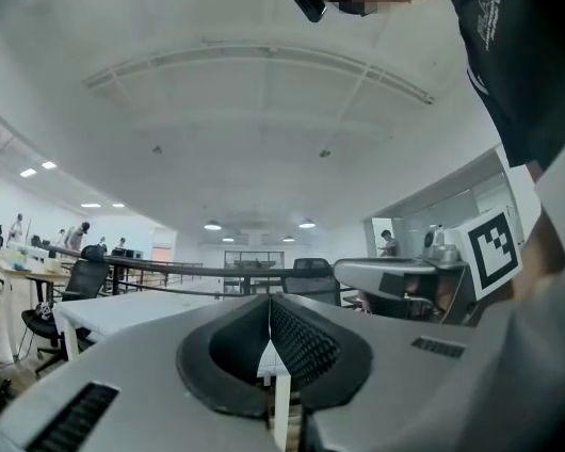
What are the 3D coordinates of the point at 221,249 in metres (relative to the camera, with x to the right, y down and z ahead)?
(-2.248, 0.910, 5.673)

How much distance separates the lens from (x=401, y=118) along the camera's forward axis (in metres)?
2.420

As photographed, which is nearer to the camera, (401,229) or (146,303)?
(146,303)

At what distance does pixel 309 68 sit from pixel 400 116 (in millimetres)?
2037

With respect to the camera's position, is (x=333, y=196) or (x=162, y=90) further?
(x=333, y=196)

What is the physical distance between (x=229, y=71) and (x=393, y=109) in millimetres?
2862

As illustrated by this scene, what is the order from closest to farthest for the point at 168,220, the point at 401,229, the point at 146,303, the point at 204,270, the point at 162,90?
the point at 146,303
the point at 204,270
the point at 162,90
the point at 168,220
the point at 401,229

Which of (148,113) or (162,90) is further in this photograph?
(148,113)

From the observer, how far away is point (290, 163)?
394.1cm

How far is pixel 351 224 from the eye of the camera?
16.106 feet

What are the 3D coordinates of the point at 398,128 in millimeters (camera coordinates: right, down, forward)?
(2476, -1988, 2682)

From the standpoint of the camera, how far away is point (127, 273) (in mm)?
3255

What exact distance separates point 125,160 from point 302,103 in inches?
142.14

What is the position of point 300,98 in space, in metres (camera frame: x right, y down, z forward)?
(0.327, -2.075, 2.195)

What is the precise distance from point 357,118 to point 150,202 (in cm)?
507.0

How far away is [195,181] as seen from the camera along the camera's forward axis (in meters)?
4.335

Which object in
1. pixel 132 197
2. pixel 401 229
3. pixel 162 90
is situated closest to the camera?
pixel 162 90

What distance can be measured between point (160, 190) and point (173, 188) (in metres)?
0.569

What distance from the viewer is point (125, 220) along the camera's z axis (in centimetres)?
411.7

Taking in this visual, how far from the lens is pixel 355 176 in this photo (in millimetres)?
4237

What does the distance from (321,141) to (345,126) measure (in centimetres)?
60.9

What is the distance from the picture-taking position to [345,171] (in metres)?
4.315

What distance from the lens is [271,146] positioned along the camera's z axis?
10.948 feet
